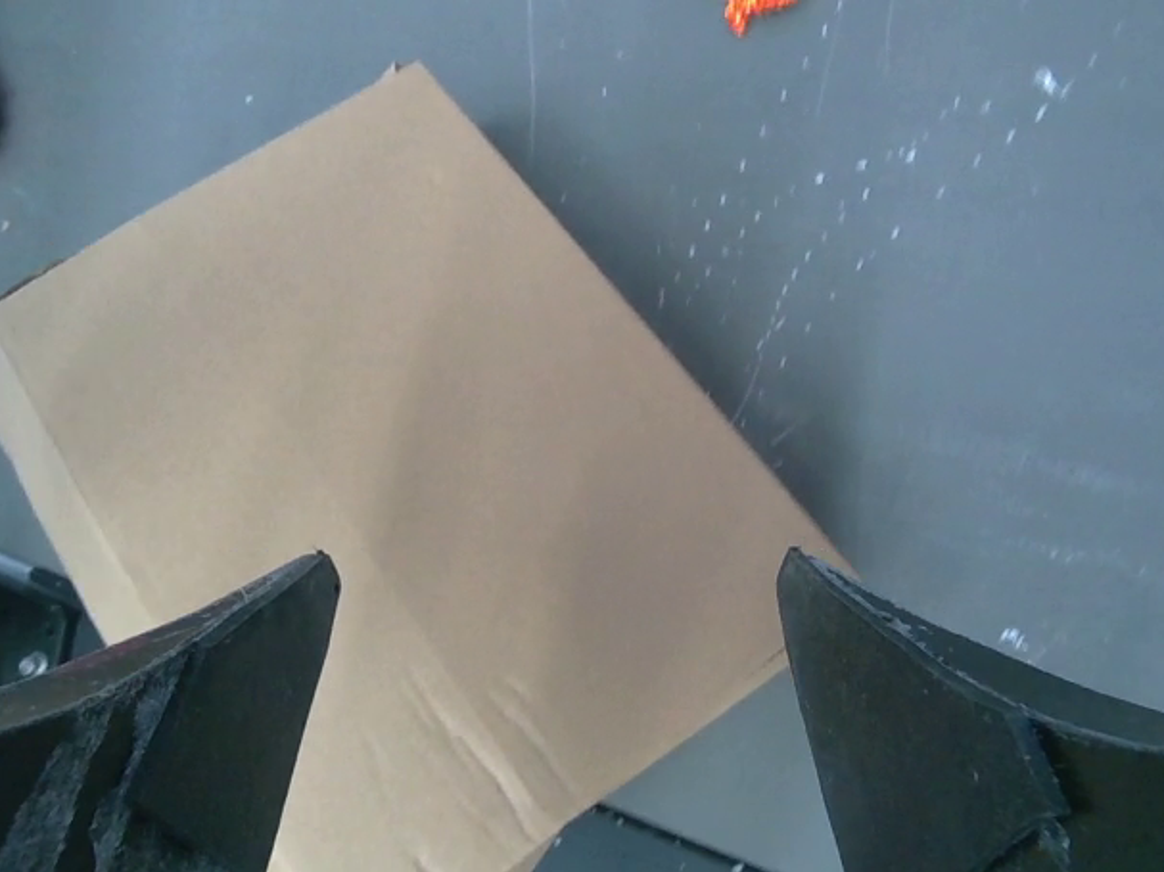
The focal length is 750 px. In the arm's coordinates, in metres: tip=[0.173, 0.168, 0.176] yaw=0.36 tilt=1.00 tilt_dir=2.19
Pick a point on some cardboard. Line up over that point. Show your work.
Cardboard: at (351, 349)
Spot straight below the gripper: (661, 552)
Gap right in the image ≈ -0.098 m
Gap up in the image ≈ 0.065 m
Image right, in the arm's axes = (cos(yaw), sin(yaw)) = (cos(0.36), sin(0.36)) = (0.936, 0.352)
Image up, in the arm's axes = (-sin(yaw), cos(yaw)) = (-0.352, 0.936)
Move = gap right * image right + gap up * image up = -0.098 * (0.936, 0.352) + 0.065 * (-0.352, 0.936) = (-0.115, 0.026) m
Goal = tip + move = (0.173, 0.168) + (-0.115, 0.026) = (0.058, 0.194) m
Distance to move = sqrt((-0.115)^2 + 0.026^2) = 0.118 m
Lined up before moving (within 0.02 m)? 0.118 >= 0.02, so no
